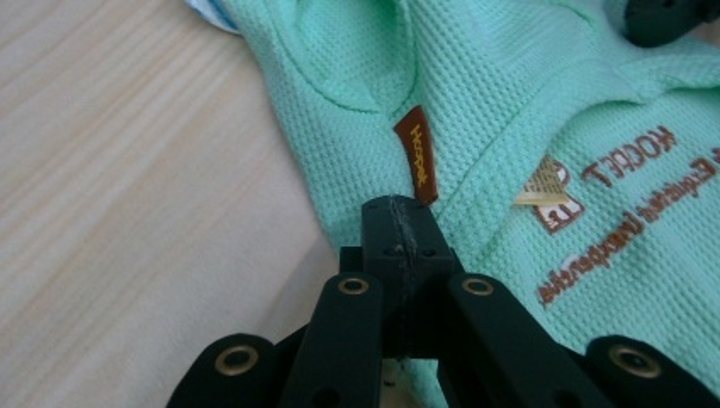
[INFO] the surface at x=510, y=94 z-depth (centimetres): 10.5
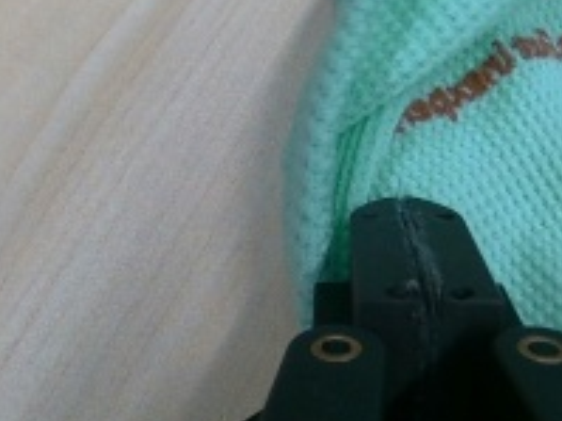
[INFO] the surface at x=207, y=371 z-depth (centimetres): 11.0
